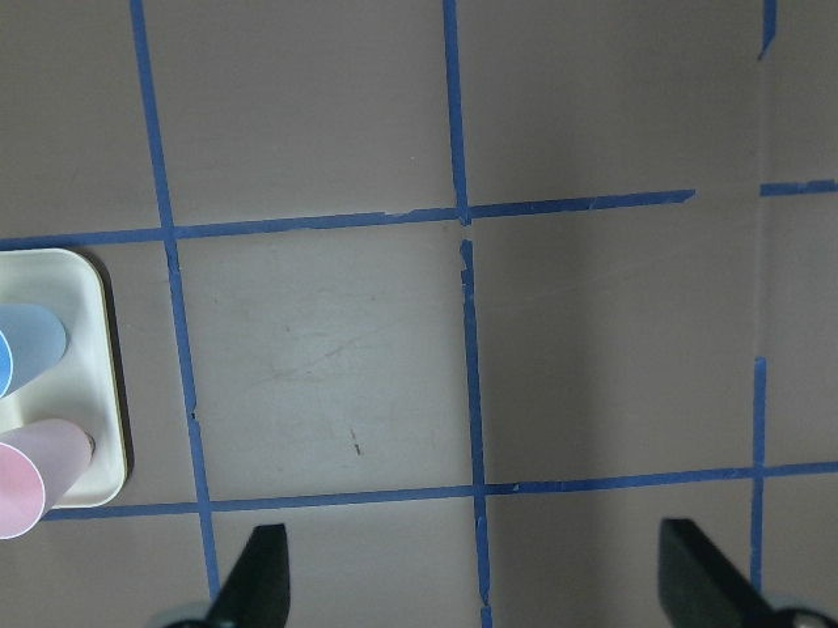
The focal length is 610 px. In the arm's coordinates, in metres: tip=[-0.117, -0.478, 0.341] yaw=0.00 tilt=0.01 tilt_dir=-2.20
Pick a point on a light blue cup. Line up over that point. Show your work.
Light blue cup: pixel (33, 336)
Where the gripper would land: (442, 336)
Error right in the picture ≈ -0.309 m
Error up in the picture ≈ 0.013 m
Picture right, in the arm's axes = (cos(yaw), sin(yaw)) = (cos(0.00), sin(0.00)) = (1.000, 0.000)
Picture up, in the arm's axes = (-sin(yaw), cos(yaw)) = (0.000, 1.000)
Move = error right × picture right + error up × picture up = -0.309 × (1.000, 0.000) + 0.013 × (0.000, 1.000) = (-0.309, 0.013) m
Target = tip + move = (-0.117, -0.478) + (-0.309, 0.013) = (-0.426, -0.465) m
Distance to move = √((-0.309)² + 0.013²) = 0.309 m
Lined up before moving (within 0.02 m)? 0.309 ≥ 0.02, so no
